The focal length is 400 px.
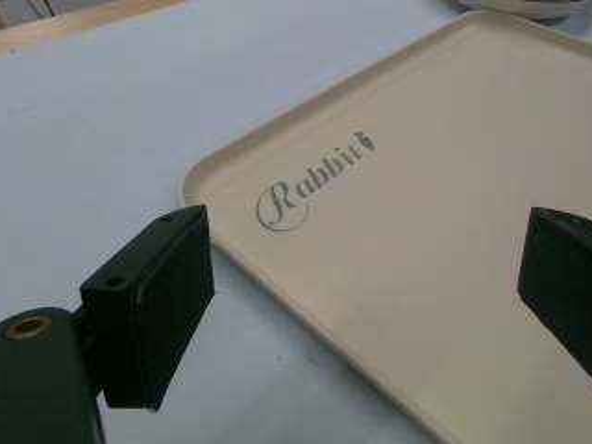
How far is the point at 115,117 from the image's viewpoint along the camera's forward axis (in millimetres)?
287

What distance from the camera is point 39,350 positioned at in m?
0.061

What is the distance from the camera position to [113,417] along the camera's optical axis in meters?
0.160

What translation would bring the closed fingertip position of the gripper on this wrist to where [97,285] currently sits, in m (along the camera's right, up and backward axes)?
(-0.050, -0.003, 0.045)

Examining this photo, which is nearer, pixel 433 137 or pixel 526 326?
pixel 526 326

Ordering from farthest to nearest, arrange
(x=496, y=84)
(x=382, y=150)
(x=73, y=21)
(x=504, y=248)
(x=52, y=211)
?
1. (x=73, y=21)
2. (x=496, y=84)
3. (x=382, y=150)
4. (x=52, y=211)
5. (x=504, y=248)

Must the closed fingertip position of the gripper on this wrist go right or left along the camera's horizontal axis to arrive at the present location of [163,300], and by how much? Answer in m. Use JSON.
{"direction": "left", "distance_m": 0.043}

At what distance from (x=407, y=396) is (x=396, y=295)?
0.047m

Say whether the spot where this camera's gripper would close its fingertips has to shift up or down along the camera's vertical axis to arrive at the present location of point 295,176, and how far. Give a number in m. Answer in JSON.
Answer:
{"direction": "up", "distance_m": 0.035}

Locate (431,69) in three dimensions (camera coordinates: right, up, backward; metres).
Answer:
(0.114, 0.127, -0.326)

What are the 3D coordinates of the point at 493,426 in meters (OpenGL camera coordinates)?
(0.077, -0.080, -0.151)

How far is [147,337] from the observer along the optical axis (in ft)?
0.232

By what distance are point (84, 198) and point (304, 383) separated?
163 millimetres

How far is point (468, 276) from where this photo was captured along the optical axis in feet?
0.642

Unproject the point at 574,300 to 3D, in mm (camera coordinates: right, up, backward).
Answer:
(59, -17, -80)

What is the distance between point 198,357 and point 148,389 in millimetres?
107

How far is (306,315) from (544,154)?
0.201 metres

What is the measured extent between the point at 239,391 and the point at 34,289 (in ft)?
0.368

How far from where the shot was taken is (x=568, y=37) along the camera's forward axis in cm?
35.0

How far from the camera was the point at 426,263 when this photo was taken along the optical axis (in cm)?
20.1

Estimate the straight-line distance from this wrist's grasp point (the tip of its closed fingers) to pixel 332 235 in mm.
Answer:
100

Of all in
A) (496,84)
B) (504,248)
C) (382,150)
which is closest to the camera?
(504,248)

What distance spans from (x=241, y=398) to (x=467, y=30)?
1.250ft

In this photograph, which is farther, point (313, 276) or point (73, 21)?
point (73, 21)

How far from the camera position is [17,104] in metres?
0.298

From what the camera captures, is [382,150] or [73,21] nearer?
[382,150]

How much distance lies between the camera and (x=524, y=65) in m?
0.333
